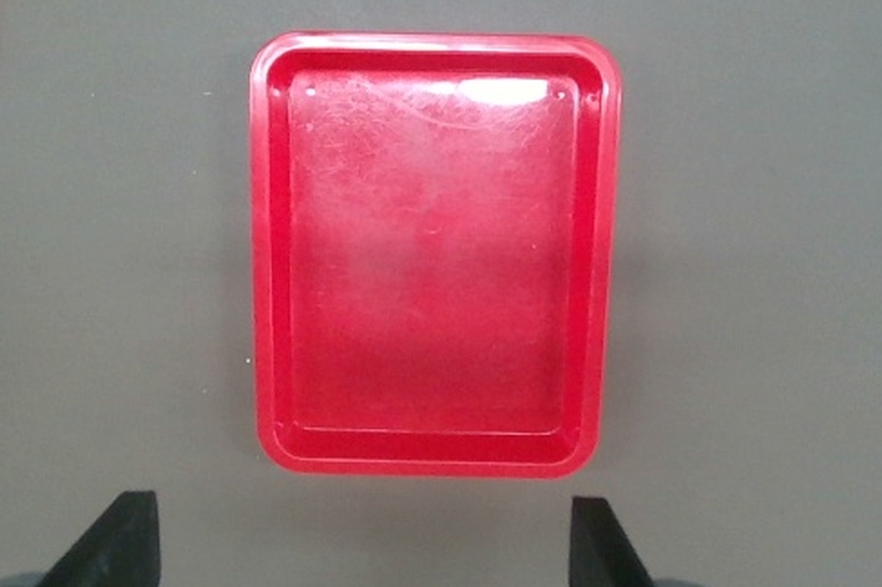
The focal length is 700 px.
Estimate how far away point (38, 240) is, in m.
0.55
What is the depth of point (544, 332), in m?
0.55
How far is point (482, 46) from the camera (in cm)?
49.5
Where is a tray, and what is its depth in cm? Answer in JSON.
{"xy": [435, 272], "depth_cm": 54.7}
